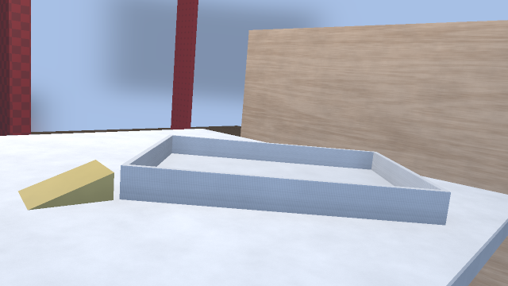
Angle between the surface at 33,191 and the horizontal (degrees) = 21
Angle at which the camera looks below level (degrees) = 9
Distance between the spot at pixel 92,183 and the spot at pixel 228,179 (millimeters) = 160
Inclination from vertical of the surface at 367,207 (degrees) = 0
